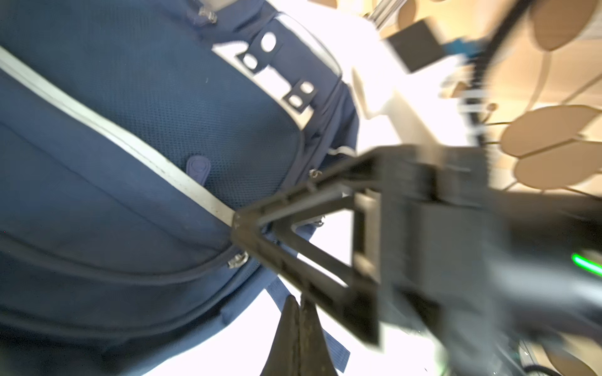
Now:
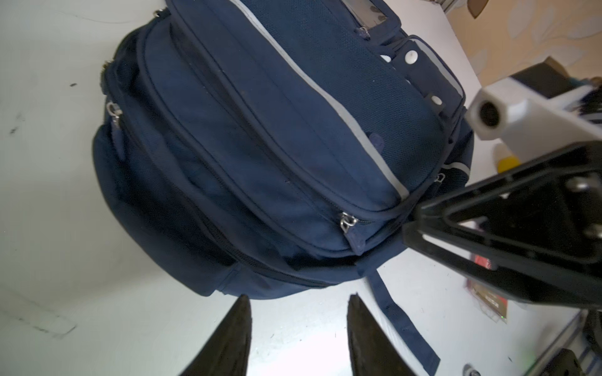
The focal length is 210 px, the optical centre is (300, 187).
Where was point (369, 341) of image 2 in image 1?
on the gripper
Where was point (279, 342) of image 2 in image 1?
out of view
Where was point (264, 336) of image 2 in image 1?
out of view
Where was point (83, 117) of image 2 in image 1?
out of view
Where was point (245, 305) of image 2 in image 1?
on the gripper
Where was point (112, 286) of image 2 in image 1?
out of view
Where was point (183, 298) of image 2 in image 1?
out of view
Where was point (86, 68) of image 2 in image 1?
out of view
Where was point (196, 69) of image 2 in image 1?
out of view
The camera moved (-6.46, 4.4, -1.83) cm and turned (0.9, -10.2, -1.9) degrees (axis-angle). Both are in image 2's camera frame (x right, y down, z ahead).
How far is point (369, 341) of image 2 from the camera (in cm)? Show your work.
Match in image 1: it moves with the camera, so can't triangulate
Estimated depth ≈ 6.8 cm
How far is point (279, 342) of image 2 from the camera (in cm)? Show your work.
Match in image 1: out of view, so can't triangulate
Estimated depth ≈ 21.1 cm
